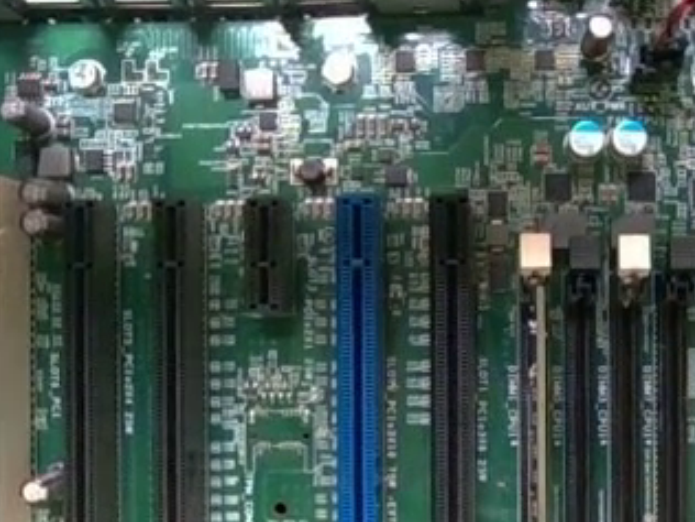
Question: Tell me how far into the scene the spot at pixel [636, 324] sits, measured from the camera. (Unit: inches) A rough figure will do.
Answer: Approx. 7 inches.

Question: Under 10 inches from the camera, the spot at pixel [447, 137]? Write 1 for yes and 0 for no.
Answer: 1

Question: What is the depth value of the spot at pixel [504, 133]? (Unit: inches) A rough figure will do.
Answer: Approx. 8 inches.

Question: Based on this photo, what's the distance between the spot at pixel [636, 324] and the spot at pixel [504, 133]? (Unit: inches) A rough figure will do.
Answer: Approx. 2 inches.

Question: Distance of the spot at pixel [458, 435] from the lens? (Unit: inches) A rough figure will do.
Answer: Approx. 7 inches.

